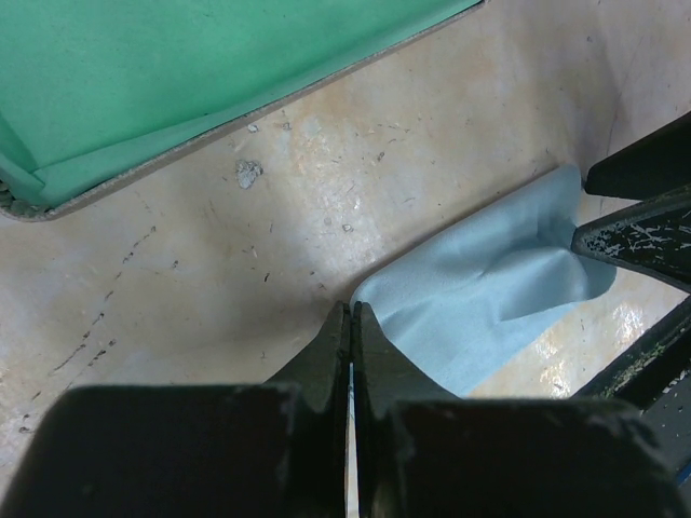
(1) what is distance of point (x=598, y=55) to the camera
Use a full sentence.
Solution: Along the camera's viewing axis, point (x=598, y=55) is 0.189 meters out.
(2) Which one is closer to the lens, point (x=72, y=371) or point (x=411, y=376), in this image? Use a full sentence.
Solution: Of point (x=411, y=376) and point (x=72, y=371), the one nearer the lens is point (x=411, y=376).
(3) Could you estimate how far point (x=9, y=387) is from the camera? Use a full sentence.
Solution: The depth of point (x=9, y=387) is 0.115 meters.
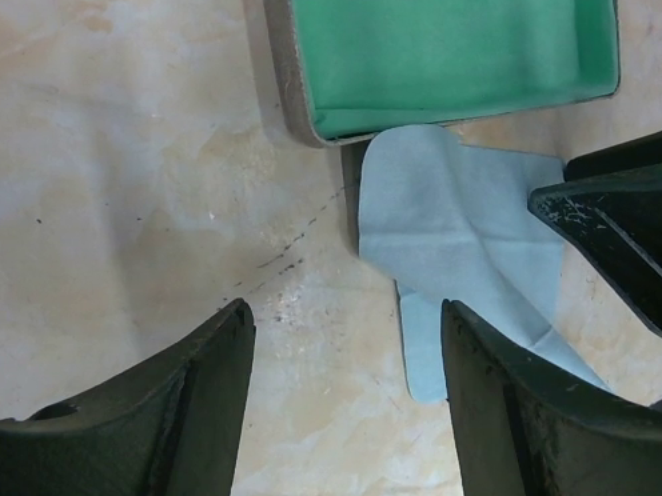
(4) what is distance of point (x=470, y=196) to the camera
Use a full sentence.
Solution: Along the camera's viewing axis, point (x=470, y=196) is 0.217 meters out.
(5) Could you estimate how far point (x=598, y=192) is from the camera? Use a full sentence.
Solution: The depth of point (x=598, y=192) is 0.195 meters.
